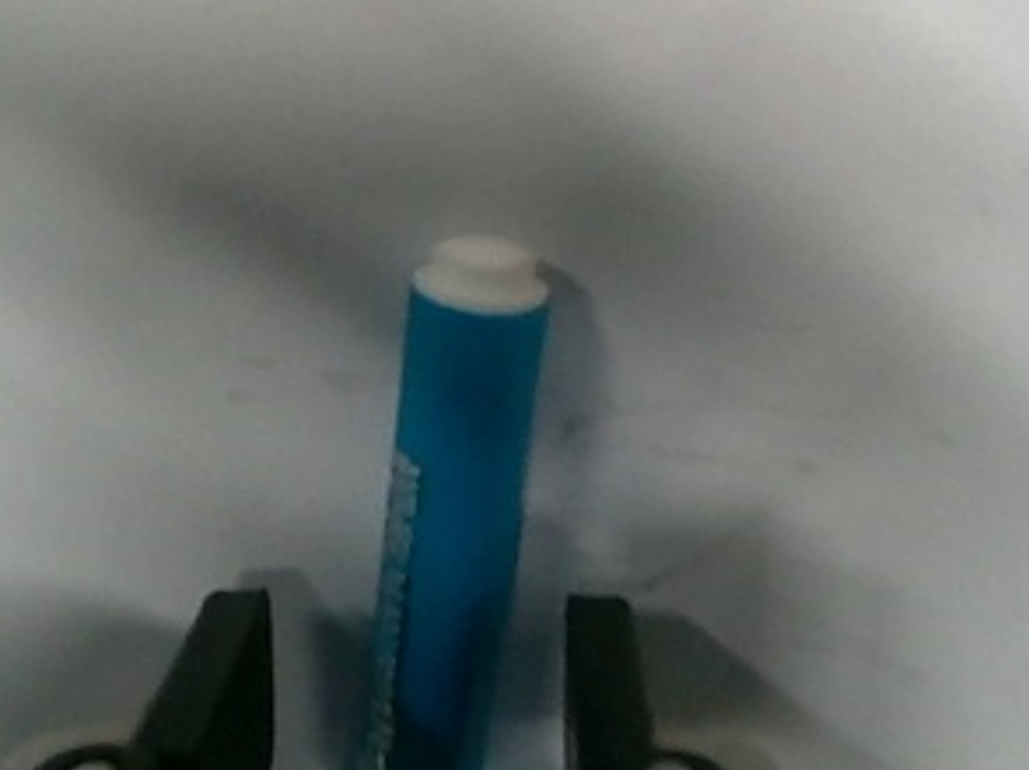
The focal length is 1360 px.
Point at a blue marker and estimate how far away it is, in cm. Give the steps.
Location: (481, 295)
Edge pixels: (377, 624), (499, 639)
Apparent span = √((499 − 377)² + (639 − 624)²) = 123 px
Real span ≈ 1.4 cm
Depth = focal length × real span / apparent span = 1360 × 1.4 / 123 = 15.5 cm
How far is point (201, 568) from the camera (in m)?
0.168
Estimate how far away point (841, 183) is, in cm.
15.9
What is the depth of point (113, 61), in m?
0.157
